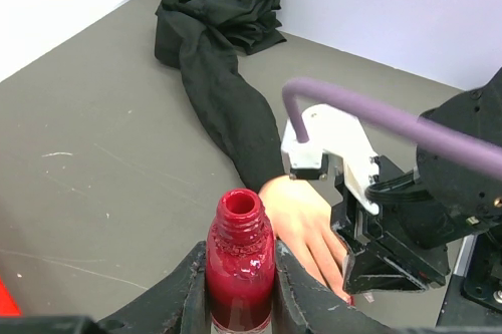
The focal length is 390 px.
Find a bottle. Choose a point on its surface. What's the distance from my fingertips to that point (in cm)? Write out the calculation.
Where the fingertips would meet: at (241, 250), depth ≈ 14.9 cm
Bottle: at (239, 269), depth ≈ 10.1 cm
Forward = object depth - fingertip depth = 10.1 - 14.9 = -4.8 cm
Right of the fingertips ≈ -0.1 cm
Down from the fingertips ≈ -0.1 cm
Distance = sqrt(forward^2 + right^2 + down^2) = sqrt((-4.8)^2 + (-0.1)^2 + (-0.1)^2) = 4.8 cm
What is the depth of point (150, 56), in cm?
67.3
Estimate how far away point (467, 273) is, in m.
0.419
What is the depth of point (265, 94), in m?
0.609
